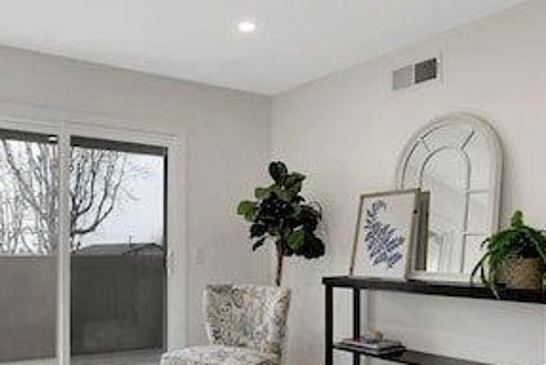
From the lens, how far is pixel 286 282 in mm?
4754

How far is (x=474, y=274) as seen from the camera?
3.19 metres

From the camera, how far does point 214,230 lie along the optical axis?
457 centimetres

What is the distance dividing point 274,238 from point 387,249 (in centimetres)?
93

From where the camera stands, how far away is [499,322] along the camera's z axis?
3.25 m

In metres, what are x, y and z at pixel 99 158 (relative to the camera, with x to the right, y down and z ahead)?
(-1.31, -0.17, 4.14)

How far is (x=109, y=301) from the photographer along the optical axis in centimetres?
411

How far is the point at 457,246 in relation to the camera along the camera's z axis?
11.3 feet

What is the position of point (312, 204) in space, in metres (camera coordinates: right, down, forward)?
(0.31, 0.19, 4.53)

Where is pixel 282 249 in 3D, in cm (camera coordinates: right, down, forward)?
(6, 52, 419)

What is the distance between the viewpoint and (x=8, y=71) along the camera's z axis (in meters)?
3.72

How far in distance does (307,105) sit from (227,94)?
0.68 meters

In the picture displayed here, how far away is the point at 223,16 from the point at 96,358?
259 cm

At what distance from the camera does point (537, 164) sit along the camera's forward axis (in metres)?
3.23

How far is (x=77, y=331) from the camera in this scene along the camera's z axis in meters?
3.91

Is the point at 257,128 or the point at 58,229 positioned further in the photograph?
the point at 257,128

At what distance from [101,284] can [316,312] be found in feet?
5.61

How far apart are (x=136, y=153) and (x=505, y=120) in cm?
257

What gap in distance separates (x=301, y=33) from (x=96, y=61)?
59.5 inches

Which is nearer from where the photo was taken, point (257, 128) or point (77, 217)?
point (77, 217)

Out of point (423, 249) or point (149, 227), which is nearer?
point (423, 249)
